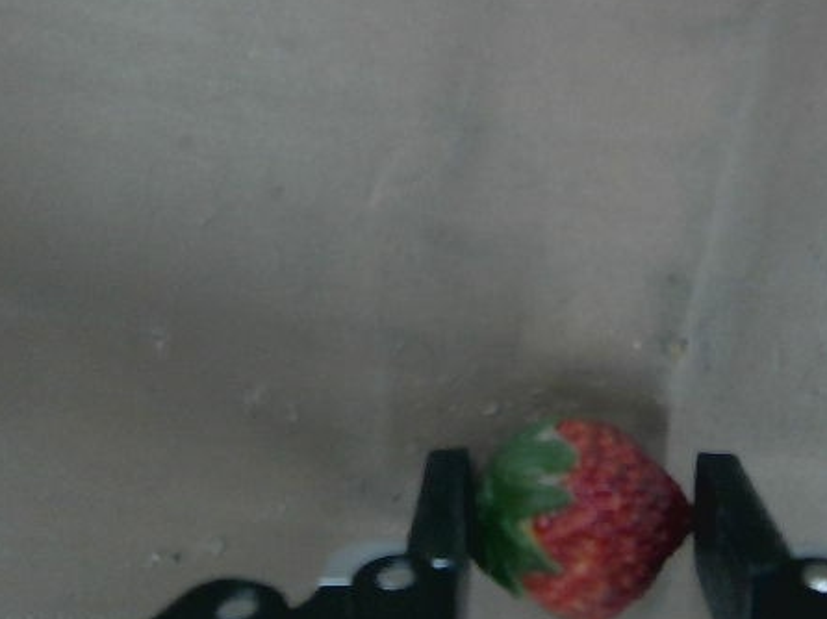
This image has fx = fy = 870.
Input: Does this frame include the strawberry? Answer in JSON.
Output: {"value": true}
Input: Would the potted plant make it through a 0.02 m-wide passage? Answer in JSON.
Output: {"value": null}
